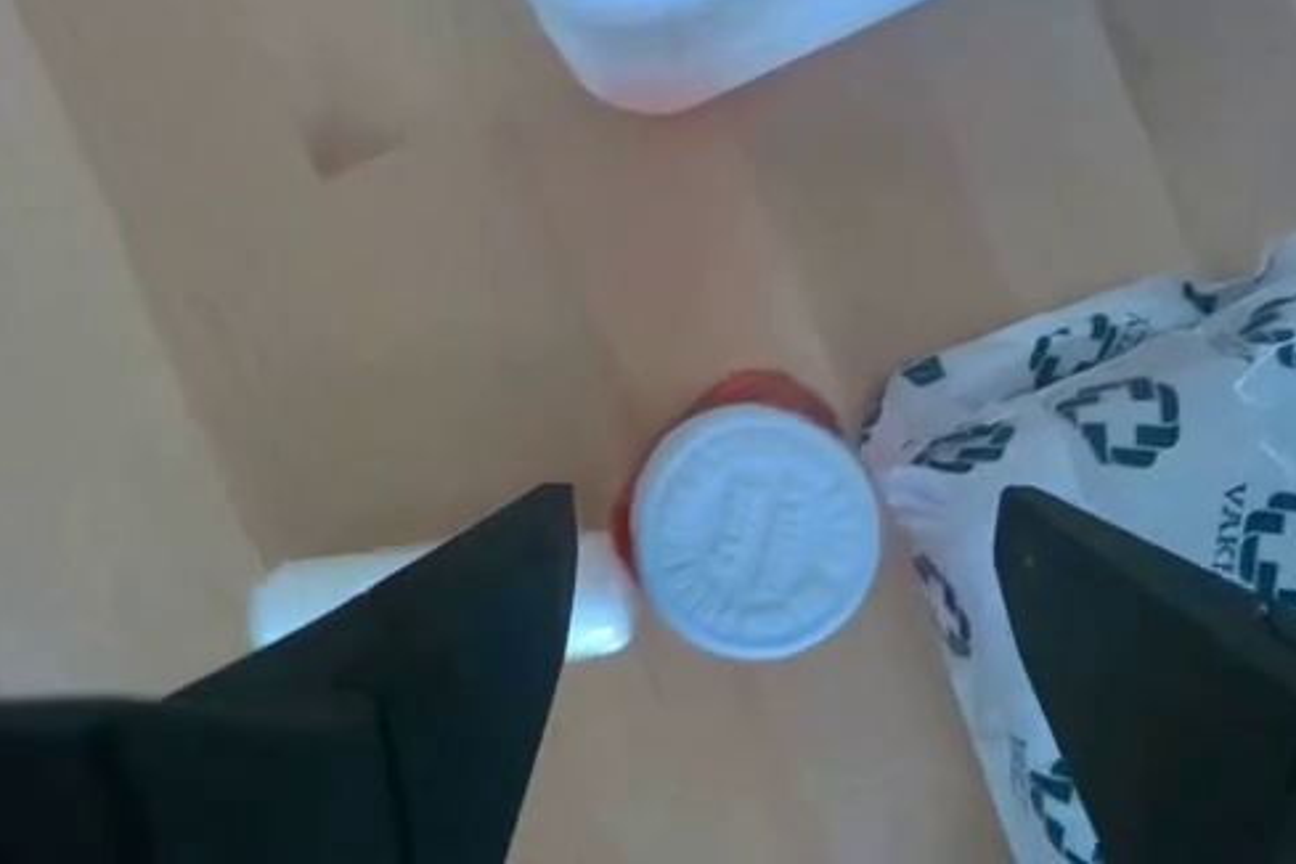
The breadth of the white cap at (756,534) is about 1 inch.
